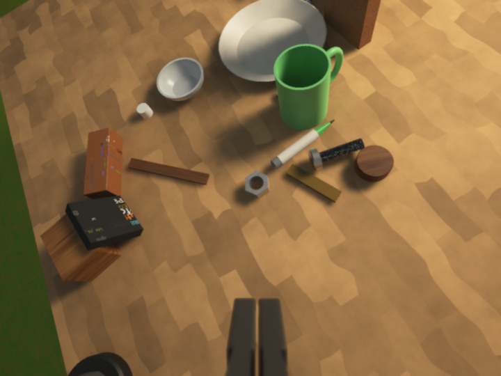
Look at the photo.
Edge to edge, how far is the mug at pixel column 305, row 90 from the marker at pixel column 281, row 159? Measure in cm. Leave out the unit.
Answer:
0.7
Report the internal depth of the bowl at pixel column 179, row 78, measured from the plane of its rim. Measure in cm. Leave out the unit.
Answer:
2.4
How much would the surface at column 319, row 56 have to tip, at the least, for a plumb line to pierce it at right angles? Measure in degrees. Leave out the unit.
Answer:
90
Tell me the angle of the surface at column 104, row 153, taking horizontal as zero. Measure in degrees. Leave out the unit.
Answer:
1
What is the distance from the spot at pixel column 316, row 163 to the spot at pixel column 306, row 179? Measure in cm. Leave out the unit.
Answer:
2.8
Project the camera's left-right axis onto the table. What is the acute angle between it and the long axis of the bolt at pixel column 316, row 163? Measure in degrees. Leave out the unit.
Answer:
16
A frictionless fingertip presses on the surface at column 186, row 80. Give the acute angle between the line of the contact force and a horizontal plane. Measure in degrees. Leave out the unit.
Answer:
90
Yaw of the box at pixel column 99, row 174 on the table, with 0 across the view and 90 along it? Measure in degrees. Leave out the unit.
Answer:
82
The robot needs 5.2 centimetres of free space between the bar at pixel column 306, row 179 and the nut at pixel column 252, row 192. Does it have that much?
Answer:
No
